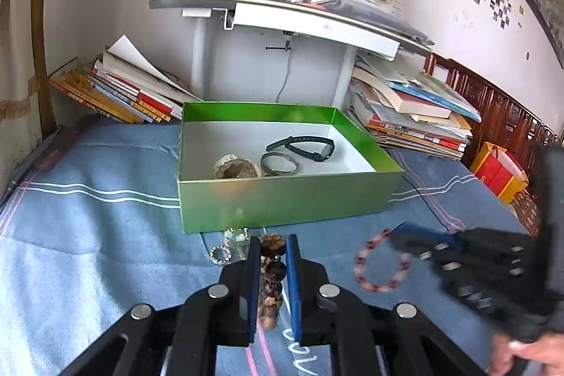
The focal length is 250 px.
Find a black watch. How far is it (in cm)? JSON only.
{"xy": [329, 144], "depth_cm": 40.2}
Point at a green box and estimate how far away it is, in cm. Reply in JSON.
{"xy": [357, 180], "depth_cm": 27.9}
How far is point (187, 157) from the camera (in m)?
0.339
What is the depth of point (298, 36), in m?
0.539
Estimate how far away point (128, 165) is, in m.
0.333
